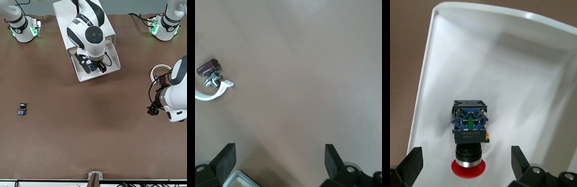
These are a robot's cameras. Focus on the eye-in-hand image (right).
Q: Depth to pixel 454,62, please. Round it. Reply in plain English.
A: Measured from the camera, pixel 454,62 is 16 centimetres away.
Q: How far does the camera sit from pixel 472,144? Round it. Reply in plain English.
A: In camera coordinates, pixel 472,144 has a depth of 17 centimetres.
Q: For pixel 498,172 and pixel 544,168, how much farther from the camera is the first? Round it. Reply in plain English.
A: Measured from the camera, pixel 498,172 sits behind pixel 544,168 by 4 centimetres.
